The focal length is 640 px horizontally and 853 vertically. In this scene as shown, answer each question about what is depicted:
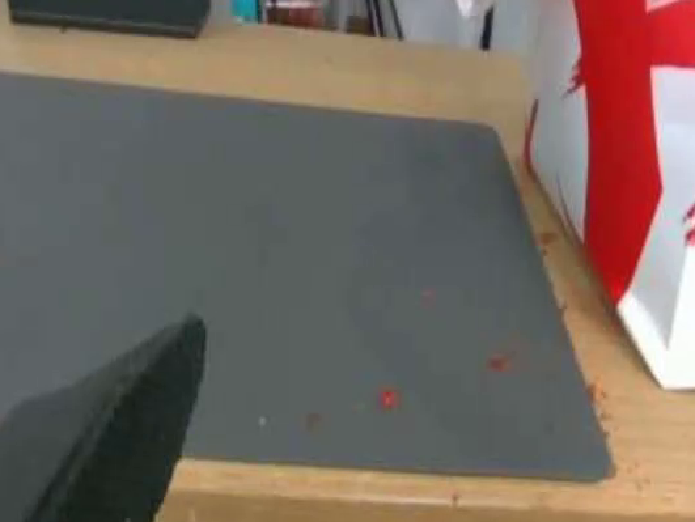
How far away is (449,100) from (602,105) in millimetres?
372

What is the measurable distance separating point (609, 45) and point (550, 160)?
0.341ft

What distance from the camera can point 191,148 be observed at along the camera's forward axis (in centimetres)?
54.0

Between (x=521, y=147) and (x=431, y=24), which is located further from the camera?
(x=431, y=24)

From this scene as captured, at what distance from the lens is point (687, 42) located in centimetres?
29.3

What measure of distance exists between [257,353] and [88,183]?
205 mm

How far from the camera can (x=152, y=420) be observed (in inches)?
3.97

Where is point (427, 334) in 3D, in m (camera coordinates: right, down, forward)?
(0.046, 0.031, 0.359)

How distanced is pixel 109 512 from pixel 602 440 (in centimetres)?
26.4

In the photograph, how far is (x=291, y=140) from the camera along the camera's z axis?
1.866 feet

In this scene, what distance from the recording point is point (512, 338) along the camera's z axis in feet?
1.175

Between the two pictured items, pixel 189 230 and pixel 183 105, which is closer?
pixel 189 230

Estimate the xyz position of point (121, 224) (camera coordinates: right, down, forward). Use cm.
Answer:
(-14.5, -1.6, 43.4)

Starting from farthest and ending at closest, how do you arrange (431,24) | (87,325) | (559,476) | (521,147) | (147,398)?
(431,24), (521,147), (87,325), (559,476), (147,398)

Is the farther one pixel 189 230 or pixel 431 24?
pixel 431 24

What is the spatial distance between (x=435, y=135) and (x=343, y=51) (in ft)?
0.820

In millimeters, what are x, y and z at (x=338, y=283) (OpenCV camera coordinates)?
(-5, 11, 395)

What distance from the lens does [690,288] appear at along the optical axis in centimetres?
31.1

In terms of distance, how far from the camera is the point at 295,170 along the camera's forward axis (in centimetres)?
52.1

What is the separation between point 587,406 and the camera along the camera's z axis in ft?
1.033

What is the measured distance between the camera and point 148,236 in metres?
0.425

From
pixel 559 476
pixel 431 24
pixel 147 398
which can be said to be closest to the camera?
pixel 147 398

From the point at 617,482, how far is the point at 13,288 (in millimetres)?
325
